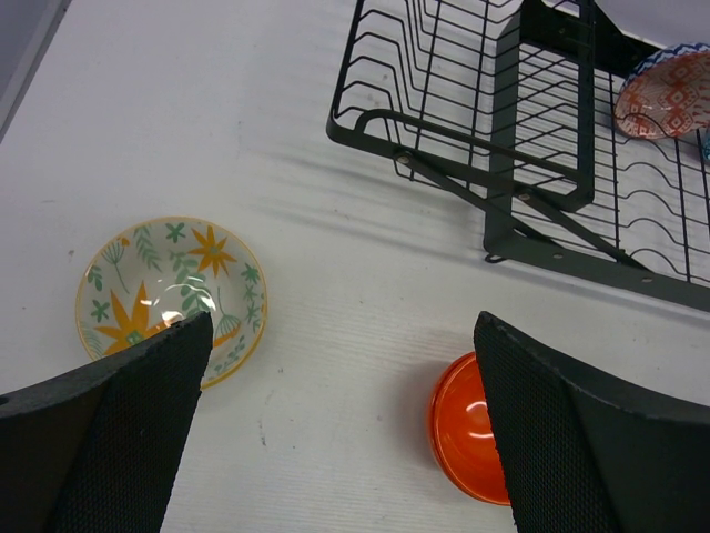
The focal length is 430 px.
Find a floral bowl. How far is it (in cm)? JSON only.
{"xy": [171, 269], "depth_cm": 33.3}
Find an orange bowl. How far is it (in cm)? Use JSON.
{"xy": [462, 439], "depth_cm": 34.7}
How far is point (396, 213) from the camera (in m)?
0.425
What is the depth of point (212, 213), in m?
0.381
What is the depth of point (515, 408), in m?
0.110
